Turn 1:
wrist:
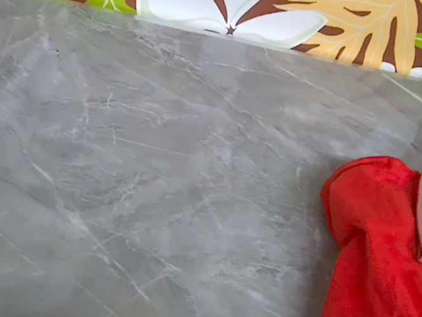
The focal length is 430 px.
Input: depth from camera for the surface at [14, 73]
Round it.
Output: 37 cm
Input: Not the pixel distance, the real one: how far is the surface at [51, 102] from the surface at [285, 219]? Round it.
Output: 21 cm
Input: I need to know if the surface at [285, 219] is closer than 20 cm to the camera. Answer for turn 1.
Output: No
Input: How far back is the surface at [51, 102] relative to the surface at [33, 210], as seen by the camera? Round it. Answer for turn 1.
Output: 7 cm
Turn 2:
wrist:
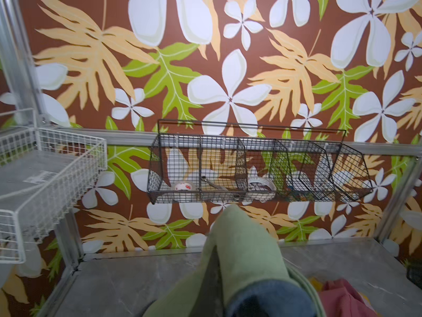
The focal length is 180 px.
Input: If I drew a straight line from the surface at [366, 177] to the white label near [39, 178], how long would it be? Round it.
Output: 94 cm
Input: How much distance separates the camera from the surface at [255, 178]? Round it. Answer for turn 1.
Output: 36 cm
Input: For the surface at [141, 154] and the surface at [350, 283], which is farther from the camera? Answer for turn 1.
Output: The surface at [141, 154]
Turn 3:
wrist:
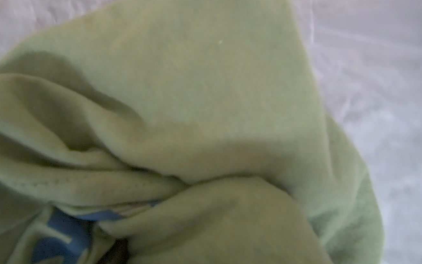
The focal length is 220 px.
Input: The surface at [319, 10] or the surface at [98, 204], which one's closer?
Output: The surface at [98, 204]
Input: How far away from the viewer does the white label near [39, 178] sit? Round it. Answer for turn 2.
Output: 35 cm
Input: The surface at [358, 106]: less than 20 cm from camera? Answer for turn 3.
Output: Yes
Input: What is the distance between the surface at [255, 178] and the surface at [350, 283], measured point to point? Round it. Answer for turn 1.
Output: 12 cm
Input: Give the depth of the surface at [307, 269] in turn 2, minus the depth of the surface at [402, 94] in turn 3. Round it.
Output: 48 cm
